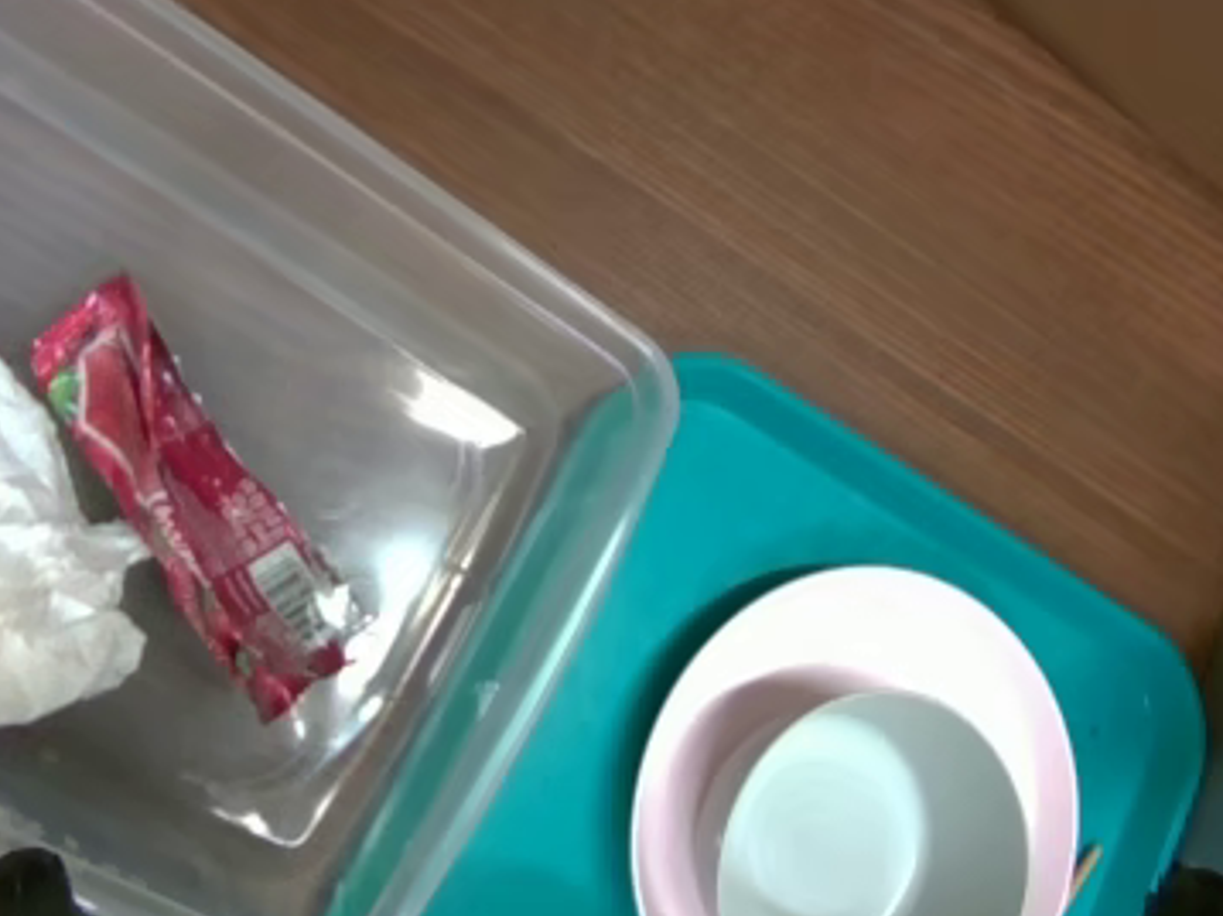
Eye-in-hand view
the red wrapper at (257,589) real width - 0.035 m
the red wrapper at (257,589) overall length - 0.129 m
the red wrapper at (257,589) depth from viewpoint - 0.339 m
